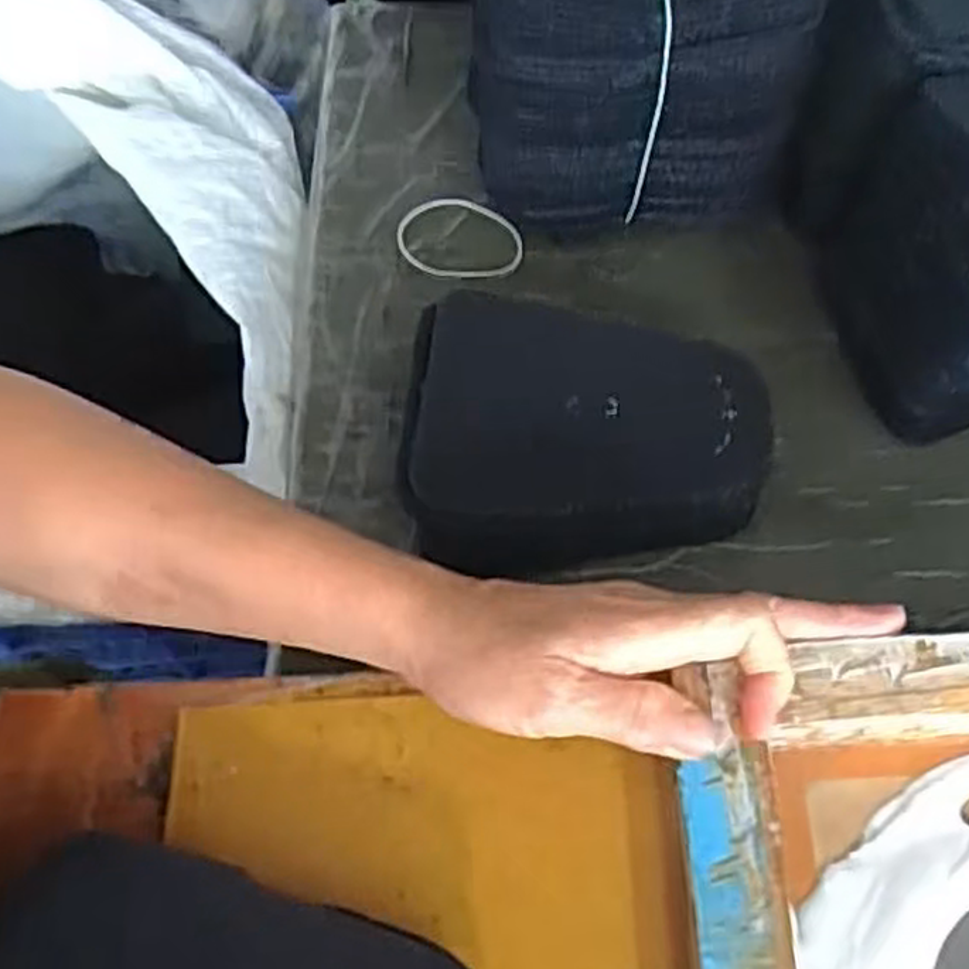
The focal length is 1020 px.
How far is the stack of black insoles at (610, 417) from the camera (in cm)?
43.7
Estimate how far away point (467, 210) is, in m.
0.517
